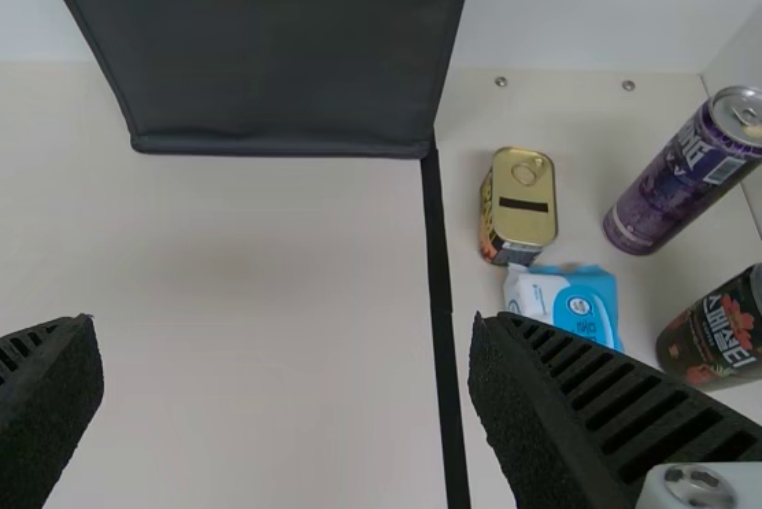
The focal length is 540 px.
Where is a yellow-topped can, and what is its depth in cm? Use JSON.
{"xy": [520, 203], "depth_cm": 47.1}
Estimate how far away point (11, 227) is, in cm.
50.2
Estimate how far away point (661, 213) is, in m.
0.450
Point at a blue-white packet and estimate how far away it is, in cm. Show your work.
Position in the image: (565, 302)
Edges: (508, 272), (617, 312)
Span in pixels = √((617 - 508)² + (312 - 272)²) = 116 px
True span ≈ 9.0 cm
Depth = focal length × true span / span in pixels = 540 × 9.0 / 116 = 41.9 cm
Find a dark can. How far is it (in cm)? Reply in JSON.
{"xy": [717, 335], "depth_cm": 38.8}
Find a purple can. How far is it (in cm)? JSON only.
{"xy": [680, 179], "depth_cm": 41.5}
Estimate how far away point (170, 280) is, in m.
0.482
